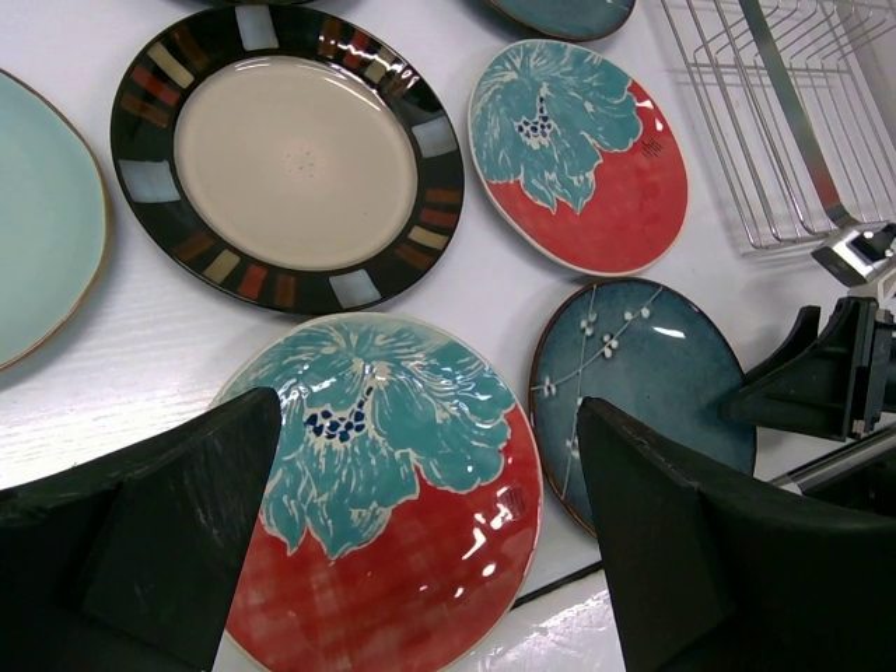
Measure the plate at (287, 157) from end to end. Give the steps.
True size ≈ 21.8 cm
Endpoints: (125, 76), (450, 239)
Size in the image = √((450 - 125)² + (239 - 76)²) = 364 px
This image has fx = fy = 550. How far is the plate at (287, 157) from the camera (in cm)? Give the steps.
Distance = focal length · true size / size in the image = 550 · 21.8 / 364 = 32.9 cm
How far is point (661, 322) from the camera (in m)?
0.450
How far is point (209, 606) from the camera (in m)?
0.108
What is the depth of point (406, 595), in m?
0.325
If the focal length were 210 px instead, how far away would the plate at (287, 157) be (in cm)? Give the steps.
Distance = focal length · true size / size in the image = 210 · 21.8 / 364 = 12.6 cm
